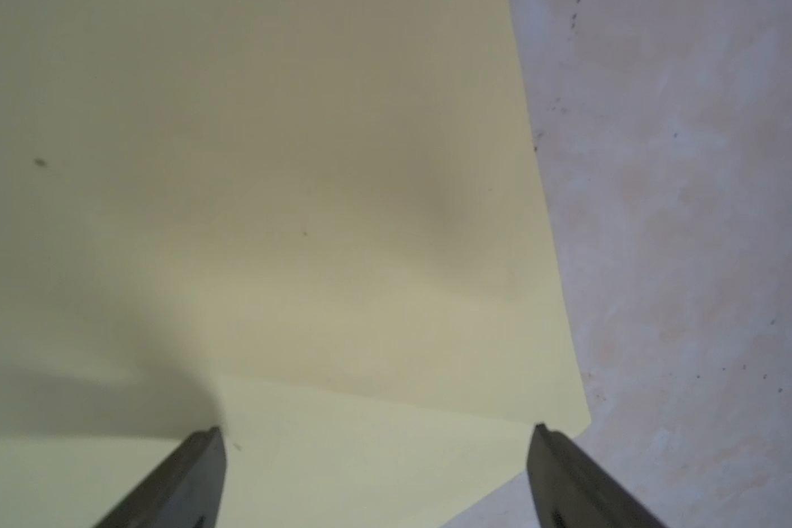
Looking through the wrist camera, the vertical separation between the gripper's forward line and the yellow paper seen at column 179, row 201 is 0.057 meters up.
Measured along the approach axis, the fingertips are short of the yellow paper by 0.011 meters.
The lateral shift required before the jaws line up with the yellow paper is 0.039 meters left.
